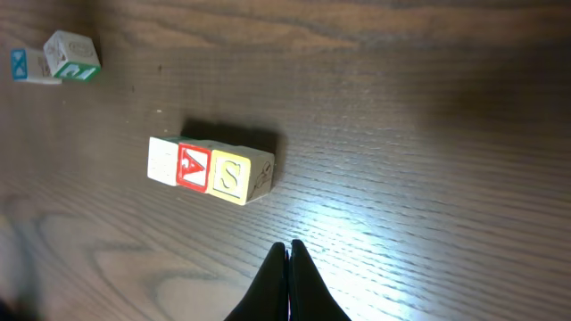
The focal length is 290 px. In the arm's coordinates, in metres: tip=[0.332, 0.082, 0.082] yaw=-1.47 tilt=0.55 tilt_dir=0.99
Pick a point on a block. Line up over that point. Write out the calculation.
Block: pixel (70, 53)
Where the gripper would land: (349, 203)
Error right in the picture ≈ -0.239 m
Error up in the picture ≈ 0.113 m
Picture right, in the arm's axes = (cos(yaw), sin(yaw)) = (cos(-1.47), sin(-1.47)) = (0.101, -0.995)
Picture up, in the arm's axes = (-sin(yaw), cos(yaw)) = (0.995, 0.101)
Move = error right · picture right + error up · picture up = -0.239 · (0.101, -0.995) + 0.113 · (0.995, 0.101) = (0.088, 0.249) m
Target = tip + move = (0.332, 0.082) + (0.088, 0.249) = (0.420, 0.331) m
Length of the move = √(0.088² + 0.249²) = 0.264 m
Lined up before the move (within 0.02 m)? 0.264 ≥ 0.02, so no
